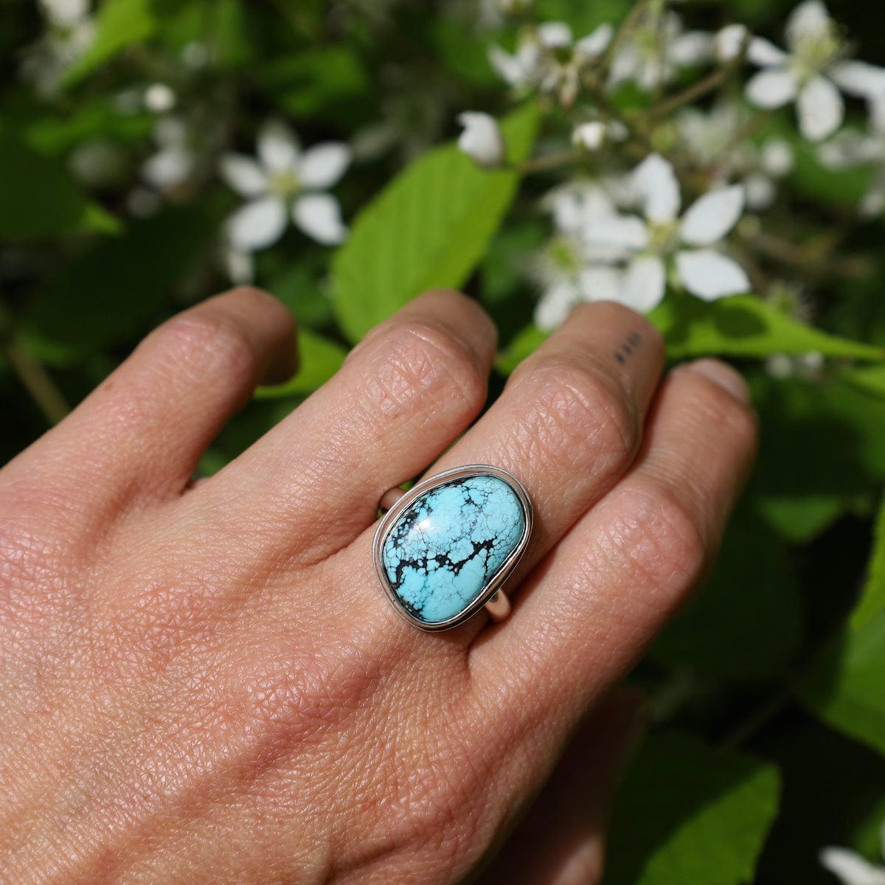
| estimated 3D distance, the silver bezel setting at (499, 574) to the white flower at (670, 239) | 79 mm |
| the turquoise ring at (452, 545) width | 22 mm |
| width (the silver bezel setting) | 18 mm |
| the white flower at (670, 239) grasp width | 28 mm |
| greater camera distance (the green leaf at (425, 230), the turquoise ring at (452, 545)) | The green leaf |
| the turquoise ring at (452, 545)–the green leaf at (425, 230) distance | 92 mm |
